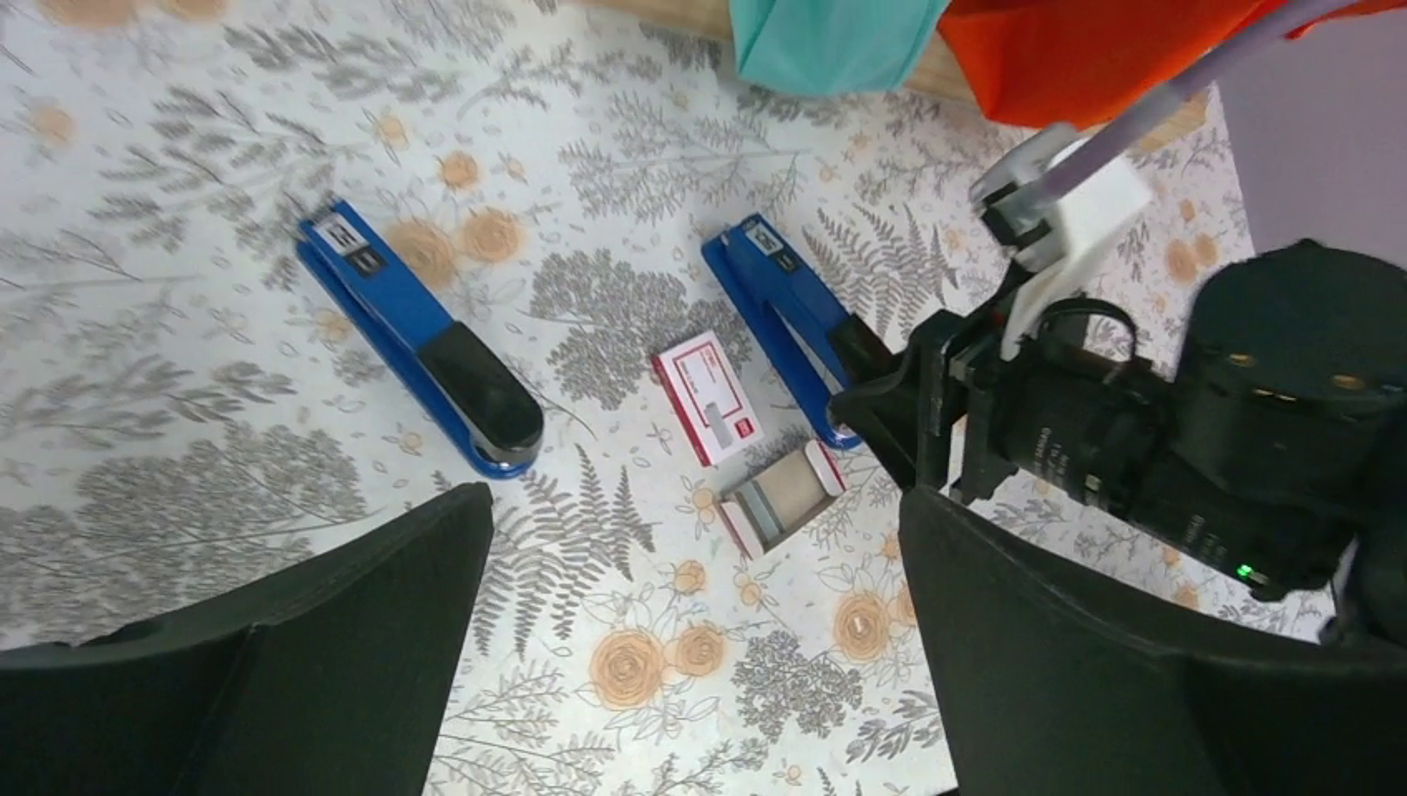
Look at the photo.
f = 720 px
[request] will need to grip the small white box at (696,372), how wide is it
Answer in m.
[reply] 0.041
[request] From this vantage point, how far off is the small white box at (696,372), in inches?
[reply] 15.7
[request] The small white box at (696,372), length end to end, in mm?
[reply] 67
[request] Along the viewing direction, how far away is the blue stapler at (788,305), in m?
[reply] 0.396
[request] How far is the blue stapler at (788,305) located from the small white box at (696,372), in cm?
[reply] 6.3
